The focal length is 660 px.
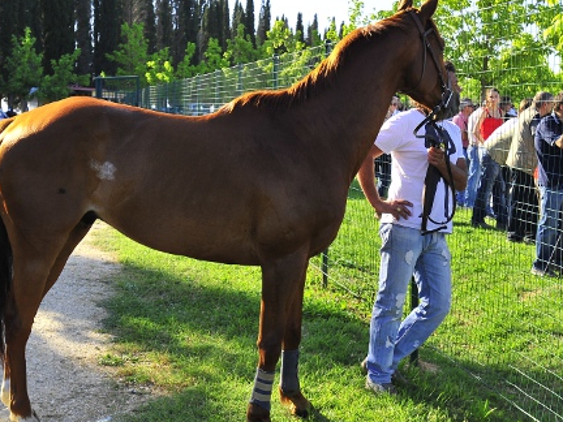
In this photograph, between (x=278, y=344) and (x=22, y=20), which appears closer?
(x=278, y=344)

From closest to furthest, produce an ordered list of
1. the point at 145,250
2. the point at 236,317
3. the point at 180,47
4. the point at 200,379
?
1. the point at 200,379
2. the point at 236,317
3. the point at 145,250
4. the point at 180,47

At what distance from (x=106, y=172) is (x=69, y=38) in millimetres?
58003

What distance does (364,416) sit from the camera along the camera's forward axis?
4.34 metres

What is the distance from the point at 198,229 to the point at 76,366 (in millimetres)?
1897

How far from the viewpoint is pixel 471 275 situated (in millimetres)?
7592

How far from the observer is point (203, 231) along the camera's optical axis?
13.0 ft

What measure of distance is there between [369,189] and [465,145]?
25.1ft

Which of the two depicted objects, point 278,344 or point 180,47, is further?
point 180,47

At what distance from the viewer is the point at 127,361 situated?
17.0 feet

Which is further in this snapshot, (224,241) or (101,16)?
(101,16)

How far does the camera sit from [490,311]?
654 centimetres

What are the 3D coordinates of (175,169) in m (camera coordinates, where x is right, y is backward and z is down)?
(-0.64, -3.94, -0.25)

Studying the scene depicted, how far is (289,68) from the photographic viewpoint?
7.76m

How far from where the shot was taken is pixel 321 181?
13.1 ft

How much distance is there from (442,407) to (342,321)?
1841 millimetres

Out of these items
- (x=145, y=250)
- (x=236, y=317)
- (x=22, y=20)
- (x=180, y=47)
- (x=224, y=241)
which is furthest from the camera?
(x=180, y=47)

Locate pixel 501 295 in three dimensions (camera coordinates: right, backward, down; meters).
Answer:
(2.38, -7.13, 0.91)

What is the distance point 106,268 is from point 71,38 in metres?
54.0

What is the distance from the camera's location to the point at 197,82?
14659mm

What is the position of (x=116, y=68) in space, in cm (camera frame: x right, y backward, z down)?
(-1510, -5998, -1307)

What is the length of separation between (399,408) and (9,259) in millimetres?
2780

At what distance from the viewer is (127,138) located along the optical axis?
402cm
